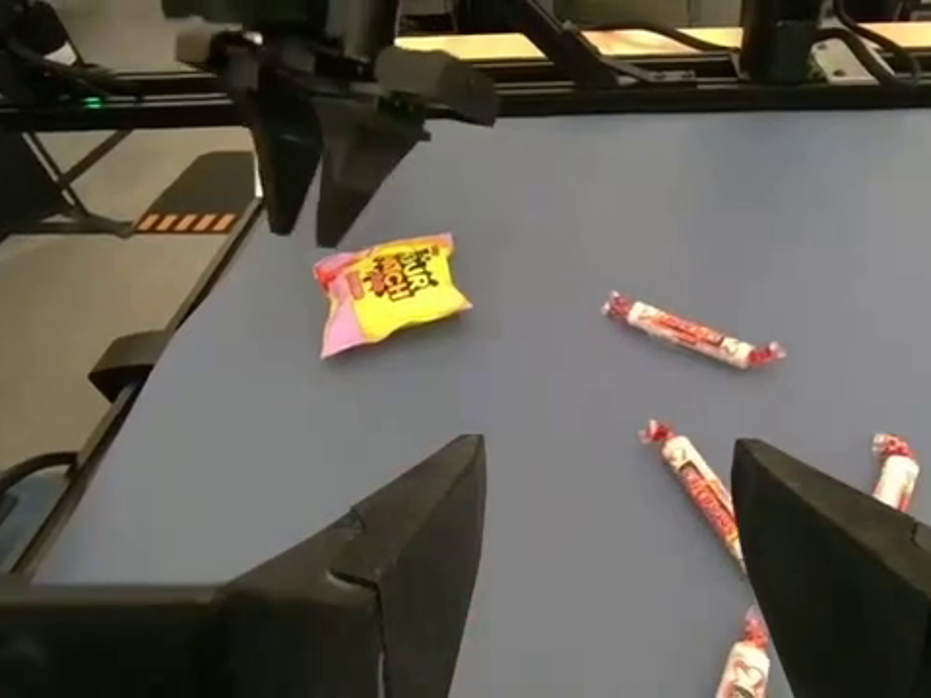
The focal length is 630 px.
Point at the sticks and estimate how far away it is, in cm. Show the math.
Location: (695, 334)
Edges: (604, 308), (772, 361)
Span in the image = √((772 - 604)² + (361 - 308)²) = 176 px
Physical span ≈ 8.7 cm
Depth = focal length · physical span / span in the image = 630 · 8.7 / 176 = 31.1 cm
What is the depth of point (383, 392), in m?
0.295
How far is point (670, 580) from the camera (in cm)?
22.5
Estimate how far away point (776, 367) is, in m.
0.294
